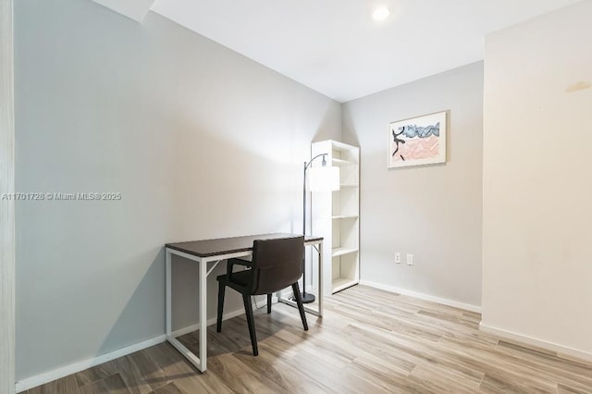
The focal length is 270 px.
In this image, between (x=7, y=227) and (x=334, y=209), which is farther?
(x=334, y=209)

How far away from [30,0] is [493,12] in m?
3.00

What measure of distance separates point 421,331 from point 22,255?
2.76 m

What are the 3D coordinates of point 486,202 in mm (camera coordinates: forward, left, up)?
(2215, -1583, -42)

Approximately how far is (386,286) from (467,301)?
33.4 inches

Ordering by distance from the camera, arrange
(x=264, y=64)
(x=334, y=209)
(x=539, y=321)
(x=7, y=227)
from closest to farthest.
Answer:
(x=7, y=227), (x=539, y=321), (x=264, y=64), (x=334, y=209)

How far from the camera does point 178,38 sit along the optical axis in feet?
6.91

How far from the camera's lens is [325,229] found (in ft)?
10.0

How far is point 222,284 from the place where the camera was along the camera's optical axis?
6.98 feet

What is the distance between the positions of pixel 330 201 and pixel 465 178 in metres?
1.38

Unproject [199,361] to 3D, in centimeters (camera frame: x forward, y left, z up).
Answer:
(168, 61, -104)

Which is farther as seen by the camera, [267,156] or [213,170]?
[267,156]

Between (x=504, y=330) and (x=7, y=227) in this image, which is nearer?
(x=7, y=227)

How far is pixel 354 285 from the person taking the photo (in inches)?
134

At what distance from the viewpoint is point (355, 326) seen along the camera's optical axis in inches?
90.1

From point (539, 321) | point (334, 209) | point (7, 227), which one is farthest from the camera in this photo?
point (334, 209)

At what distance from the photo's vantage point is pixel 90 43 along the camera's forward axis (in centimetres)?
170

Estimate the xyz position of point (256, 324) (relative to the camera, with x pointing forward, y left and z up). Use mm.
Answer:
(2322, 343, -1110)

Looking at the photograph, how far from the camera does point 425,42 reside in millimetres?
2316

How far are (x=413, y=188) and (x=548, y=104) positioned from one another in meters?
1.34

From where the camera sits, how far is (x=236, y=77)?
98.7 inches

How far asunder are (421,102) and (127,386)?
353cm

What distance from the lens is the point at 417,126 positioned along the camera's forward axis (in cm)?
300
